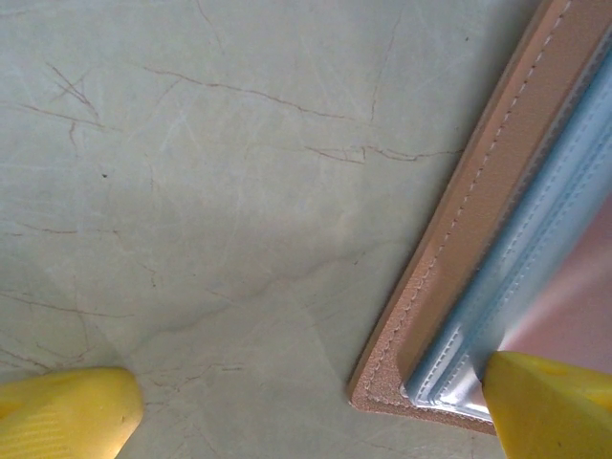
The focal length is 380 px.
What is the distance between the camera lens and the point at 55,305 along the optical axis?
0.259 feet

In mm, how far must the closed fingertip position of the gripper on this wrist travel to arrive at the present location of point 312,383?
4

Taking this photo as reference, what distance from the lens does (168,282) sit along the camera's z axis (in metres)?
0.081

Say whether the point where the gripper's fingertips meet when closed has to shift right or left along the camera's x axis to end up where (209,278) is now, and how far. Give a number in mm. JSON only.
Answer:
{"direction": "left", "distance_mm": 20}

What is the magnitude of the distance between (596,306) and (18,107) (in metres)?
0.133

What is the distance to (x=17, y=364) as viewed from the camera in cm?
8.2

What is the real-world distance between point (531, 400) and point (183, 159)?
0.085 m

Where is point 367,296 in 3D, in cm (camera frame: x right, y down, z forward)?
(1.6, 1.5, 8.8)

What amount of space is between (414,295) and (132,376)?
0.225 ft

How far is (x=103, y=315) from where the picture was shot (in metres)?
0.081

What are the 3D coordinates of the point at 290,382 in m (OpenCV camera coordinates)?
(-0.003, 0.038, 0.093)

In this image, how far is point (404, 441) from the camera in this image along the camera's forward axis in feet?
0.343

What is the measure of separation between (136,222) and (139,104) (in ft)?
0.075

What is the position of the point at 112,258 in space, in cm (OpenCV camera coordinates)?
(-3.9, 0.6, 7.7)

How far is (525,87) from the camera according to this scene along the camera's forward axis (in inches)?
2.95

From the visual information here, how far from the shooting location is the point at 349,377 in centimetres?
9.5

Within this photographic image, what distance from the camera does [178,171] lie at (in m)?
0.073

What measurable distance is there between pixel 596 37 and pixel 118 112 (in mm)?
93

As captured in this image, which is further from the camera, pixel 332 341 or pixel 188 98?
pixel 332 341

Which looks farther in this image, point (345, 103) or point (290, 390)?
point (290, 390)

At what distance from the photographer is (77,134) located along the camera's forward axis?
6.9cm

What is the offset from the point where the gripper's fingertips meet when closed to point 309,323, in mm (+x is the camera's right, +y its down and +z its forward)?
(1, -13, -4)

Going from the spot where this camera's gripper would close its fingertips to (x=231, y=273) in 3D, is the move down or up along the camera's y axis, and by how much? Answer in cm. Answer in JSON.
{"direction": "up", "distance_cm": 2.6}

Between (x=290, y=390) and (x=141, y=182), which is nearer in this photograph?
(x=141, y=182)
